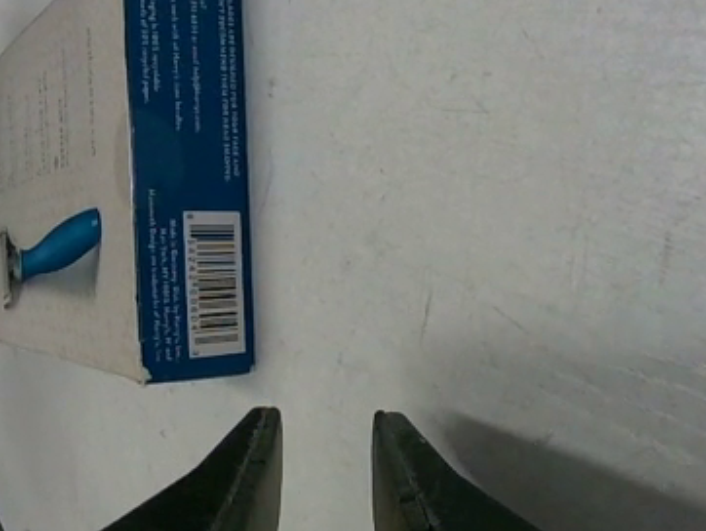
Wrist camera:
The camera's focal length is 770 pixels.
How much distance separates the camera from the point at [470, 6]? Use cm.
14.4
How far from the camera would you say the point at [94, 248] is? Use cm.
21.5
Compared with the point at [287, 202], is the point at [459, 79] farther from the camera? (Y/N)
N.
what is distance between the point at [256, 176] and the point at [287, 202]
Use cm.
1.7
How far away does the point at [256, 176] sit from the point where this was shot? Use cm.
20.8
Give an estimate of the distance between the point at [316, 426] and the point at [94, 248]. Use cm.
8.2
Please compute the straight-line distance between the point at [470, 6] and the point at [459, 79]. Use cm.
1.3
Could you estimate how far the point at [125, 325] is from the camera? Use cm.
19.8
